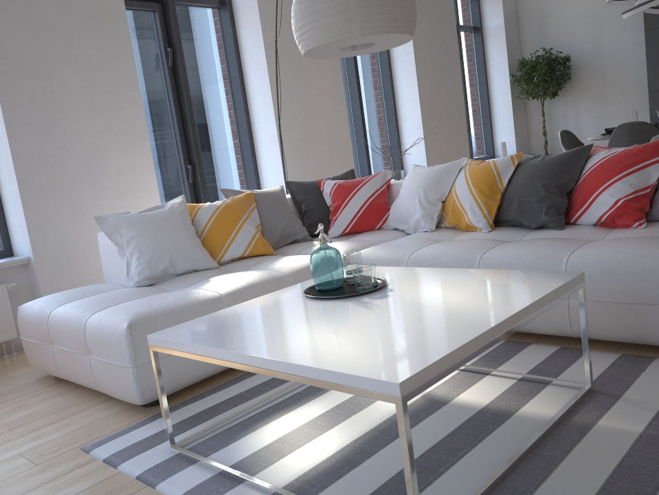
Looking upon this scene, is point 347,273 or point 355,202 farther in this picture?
point 355,202

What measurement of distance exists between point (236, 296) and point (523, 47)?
24.9ft

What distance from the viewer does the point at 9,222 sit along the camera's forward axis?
13.5 ft

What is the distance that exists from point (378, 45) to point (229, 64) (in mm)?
3024

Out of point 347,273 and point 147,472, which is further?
point 347,273

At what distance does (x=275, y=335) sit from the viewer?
1.88 m

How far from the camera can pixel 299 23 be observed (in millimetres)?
2792

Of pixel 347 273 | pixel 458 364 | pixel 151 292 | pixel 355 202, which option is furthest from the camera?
pixel 355 202

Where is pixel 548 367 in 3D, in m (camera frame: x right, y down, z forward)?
(0.88, 0.48, 2.45)

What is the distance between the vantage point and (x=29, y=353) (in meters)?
3.26

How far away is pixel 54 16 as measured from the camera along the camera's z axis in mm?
4064

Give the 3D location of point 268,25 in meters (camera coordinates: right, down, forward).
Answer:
(-0.55, -1.98, 5.43)

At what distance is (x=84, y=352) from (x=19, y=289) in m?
1.56

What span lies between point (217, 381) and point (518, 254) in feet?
4.96

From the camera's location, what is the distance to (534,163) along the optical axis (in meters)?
3.34

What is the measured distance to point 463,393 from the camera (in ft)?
7.59

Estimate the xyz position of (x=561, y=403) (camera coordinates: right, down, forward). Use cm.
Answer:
(81, 54, 212)

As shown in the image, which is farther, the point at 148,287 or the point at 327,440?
the point at 148,287

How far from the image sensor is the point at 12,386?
128 inches

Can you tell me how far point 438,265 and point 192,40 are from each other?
3533 mm

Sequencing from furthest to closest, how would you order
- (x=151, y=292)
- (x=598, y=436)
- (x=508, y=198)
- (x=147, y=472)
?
(x=508, y=198) → (x=151, y=292) → (x=147, y=472) → (x=598, y=436)

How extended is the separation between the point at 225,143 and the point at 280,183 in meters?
0.64

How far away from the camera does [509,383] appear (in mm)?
2351
